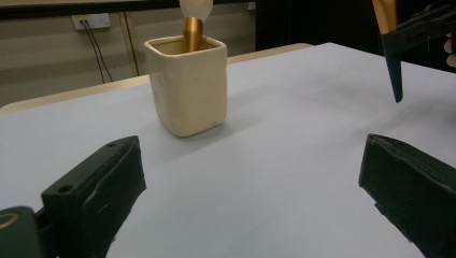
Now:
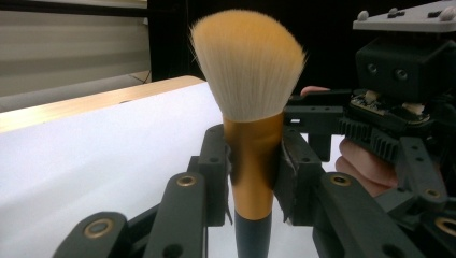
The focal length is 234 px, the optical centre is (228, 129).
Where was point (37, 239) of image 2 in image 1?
[242, 114]
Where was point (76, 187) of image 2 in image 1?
[251, 97]
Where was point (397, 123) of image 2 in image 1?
out of view
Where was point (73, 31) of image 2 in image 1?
hidden
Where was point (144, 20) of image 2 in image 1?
[249, 6]
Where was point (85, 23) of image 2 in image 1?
hidden
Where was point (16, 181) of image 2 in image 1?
hidden
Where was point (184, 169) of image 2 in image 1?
[318, 93]
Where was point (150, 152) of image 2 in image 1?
[290, 83]
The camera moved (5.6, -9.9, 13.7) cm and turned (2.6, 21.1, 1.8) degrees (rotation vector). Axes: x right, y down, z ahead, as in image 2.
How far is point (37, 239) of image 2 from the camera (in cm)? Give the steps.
In image 1: (242, 114)
Lens distortion: small
Corrected for the turn = (242, 114) rotated by (-2.6, -21.1, -1.8) degrees = (153, 125)
Shift in x = 153 - 37 = 116 px
Pixels from centre = 153 - 228 = -75 px
Depth = (focal length · move right - pixels from centre · move ahead) / shift = (234 · 5.6 - (-75) · 13.7) / 116 = (1310.4 - (-1027.5)) / 116 = 2337.9 / 116 = 20.2 cm
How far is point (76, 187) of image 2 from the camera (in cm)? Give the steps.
In image 1: (251, 97)
Lens distortion: small
Corrected for the turn = (251, 97) rotated by (-2.6, -21.1, -1.8) degrees = (162, 108)
Shift in x = 162 - 76 = 86 px
Pixels from centre = 162 - 228 = -66 px
Depth = (focal length · move right - pixels from centre · move ahead) / shift = (234 · 5.6 - (-66) · 13.7) / 86 = (1310.4 - (-904.2)) / 86 = 2214.6 / 86 = 25.8 cm
